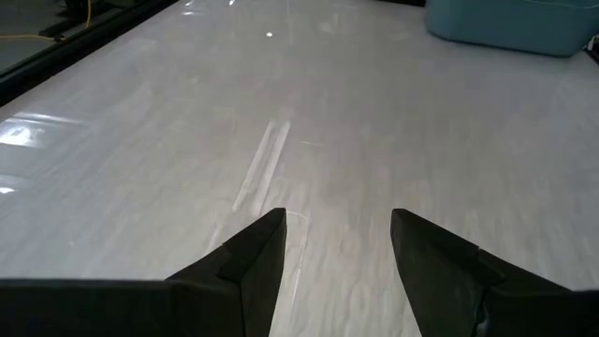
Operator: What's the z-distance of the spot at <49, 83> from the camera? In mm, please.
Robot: About 347 mm from the camera.
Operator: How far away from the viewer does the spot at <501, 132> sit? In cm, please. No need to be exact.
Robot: Looks like 33 cm.
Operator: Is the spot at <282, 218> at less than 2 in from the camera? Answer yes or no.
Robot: no
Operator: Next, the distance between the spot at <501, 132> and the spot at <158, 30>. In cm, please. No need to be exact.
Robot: Around 49 cm.
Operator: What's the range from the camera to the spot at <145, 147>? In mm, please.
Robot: I'd say 283 mm.
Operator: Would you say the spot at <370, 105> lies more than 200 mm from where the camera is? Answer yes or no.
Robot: yes
